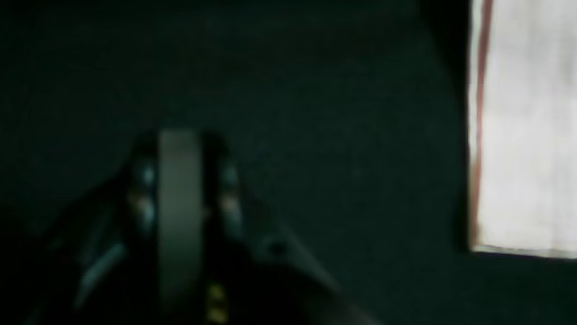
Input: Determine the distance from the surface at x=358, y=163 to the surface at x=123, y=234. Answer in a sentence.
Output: The real-world distance between the surface at x=358, y=163 and the surface at x=123, y=234 is approximately 10.7 centimetres.
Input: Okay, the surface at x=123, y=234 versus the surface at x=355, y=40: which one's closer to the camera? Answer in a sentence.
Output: Of the surface at x=123, y=234 and the surface at x=355, y=40, the camera is closer to the surface at x=123, y=234.
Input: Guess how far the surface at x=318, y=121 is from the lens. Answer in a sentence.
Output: Seen from the camera, the surface at x=318, y=121 lies at a depth of 18.5 centimetres.
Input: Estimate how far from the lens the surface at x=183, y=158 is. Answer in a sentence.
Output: The surface at x=183, y=158 is at a depth of 10.1 centimetres.
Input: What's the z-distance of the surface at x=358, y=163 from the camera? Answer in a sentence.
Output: The range from the camera to the surface at x=358, y=163 is 18.2 centimetres.
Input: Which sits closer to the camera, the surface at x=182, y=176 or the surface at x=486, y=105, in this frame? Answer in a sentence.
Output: Weighing the surface at x=182, y=176 against the surface at x=486, y=105 for camera distance, the nearer is the surface at x=182, y=176.
